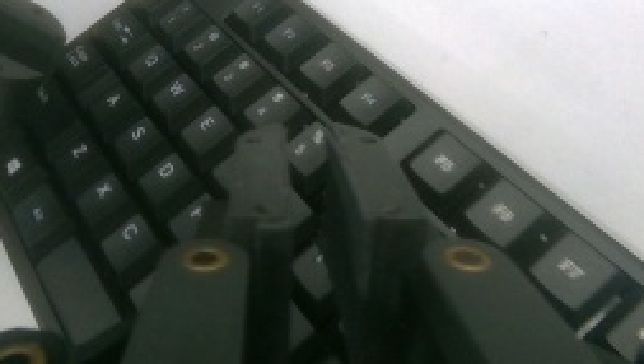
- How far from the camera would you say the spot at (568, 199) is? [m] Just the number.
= 0.164
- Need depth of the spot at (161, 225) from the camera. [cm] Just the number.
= 15.8
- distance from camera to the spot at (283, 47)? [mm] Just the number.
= 175
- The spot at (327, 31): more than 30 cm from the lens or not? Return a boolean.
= False
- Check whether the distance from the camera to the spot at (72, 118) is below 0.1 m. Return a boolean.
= False
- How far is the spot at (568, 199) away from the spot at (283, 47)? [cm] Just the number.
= 9.4
